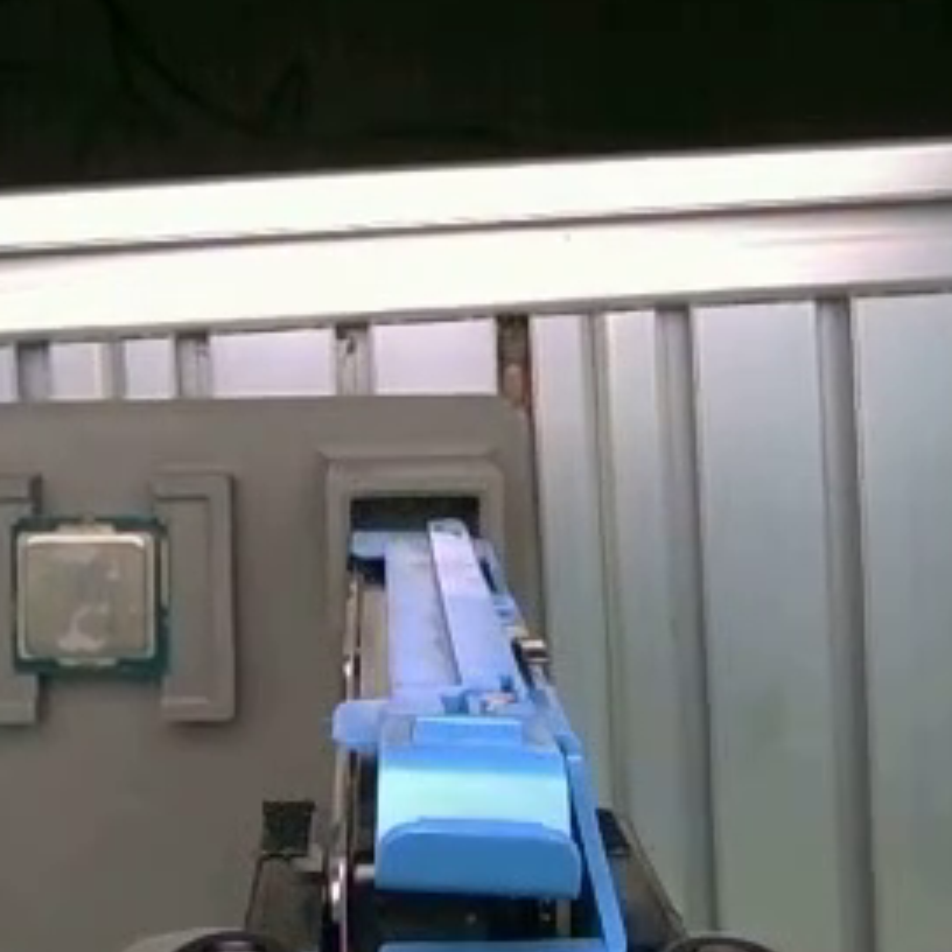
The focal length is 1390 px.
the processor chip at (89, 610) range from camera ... 13 in
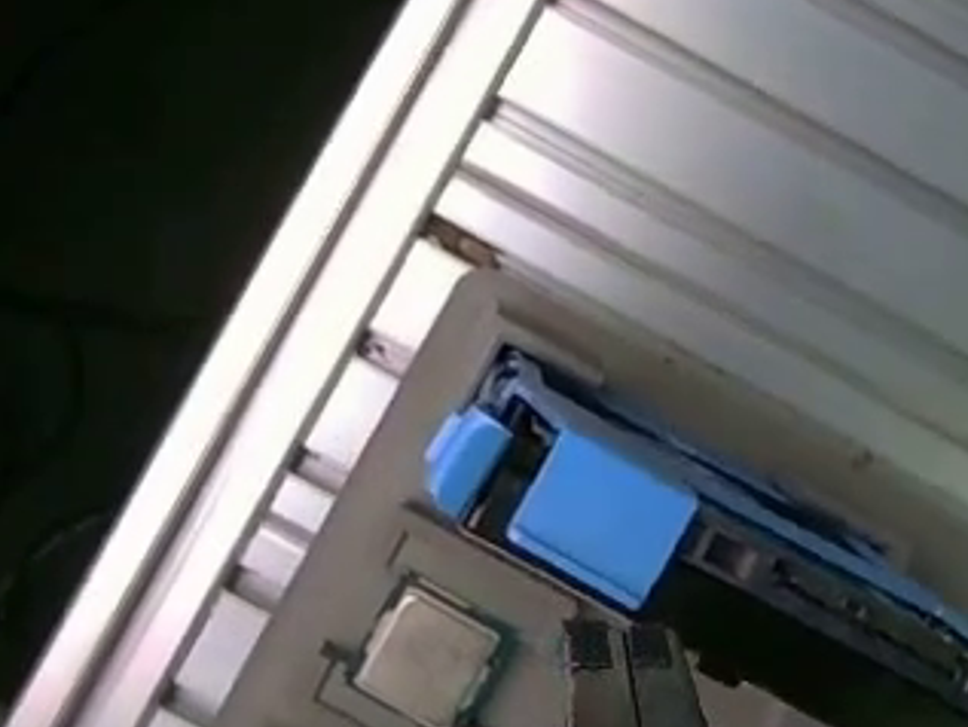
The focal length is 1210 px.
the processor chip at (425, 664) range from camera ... 13 in
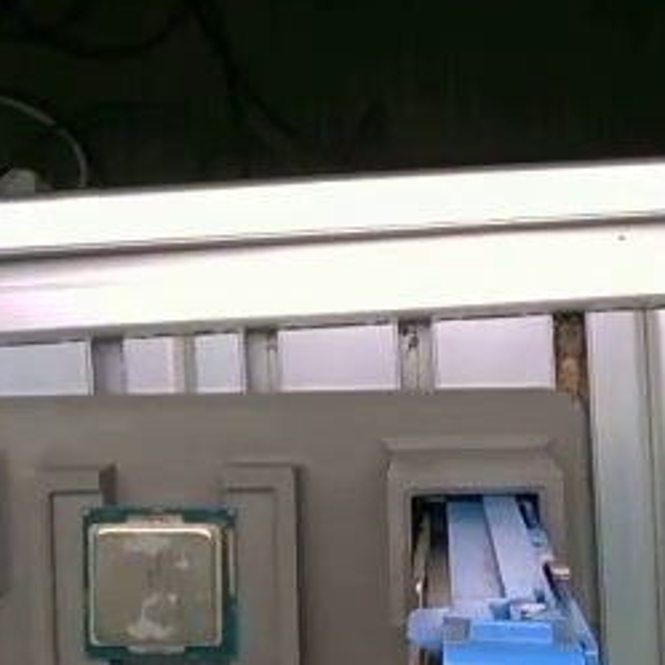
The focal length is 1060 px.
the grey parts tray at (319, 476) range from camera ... 10 in
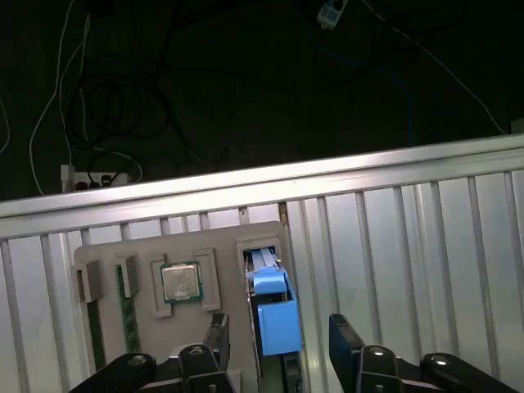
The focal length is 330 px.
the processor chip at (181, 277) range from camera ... 12 in
